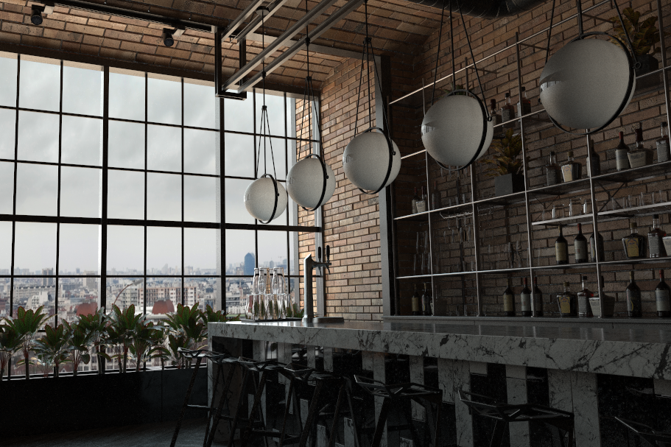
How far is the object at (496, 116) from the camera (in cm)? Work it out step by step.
Opposite edges: (492, 97), (499, 134)
True size ≈ 30.7 cm
Size in the image = √((499 − 492)² + (134 − 97)²) = 38 px
Focal length ≈ 650 px
Depth = focal length × true size / size in the image = 650 × 30.7 / 38 = 525.1 cm
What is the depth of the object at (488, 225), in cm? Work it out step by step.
Opposite edges: (490, 209), (489, 238)
True size ≈ 24.8 cm
Size in the image = √((490 − 489)² + (238 − 209)²) = 29 px
Depth = focal length × true size / size in the image = 650 × 24.8 / 29 = 555.9 cm
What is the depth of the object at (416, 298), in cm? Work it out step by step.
Opposite edges: (416, 285), (415, 315)
True size ≈ 28.6 cm
Size in the image = √((416 − 415)² + (315 − 285)²) = 30 px
Depth = focal length × true size / size in the image = 650 × 28.6 / 30 = 619.7 cm
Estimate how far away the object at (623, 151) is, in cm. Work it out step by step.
Opposite edges: (620, 131), (622, 170)
True size ≈ 26.1 cm
Size in the image = √((622 − 620)² + (170 − 131)²) = 39 px
Depth = focal length × true size / size in the image = 650 × 26.1 / 39 = 435.0 cm
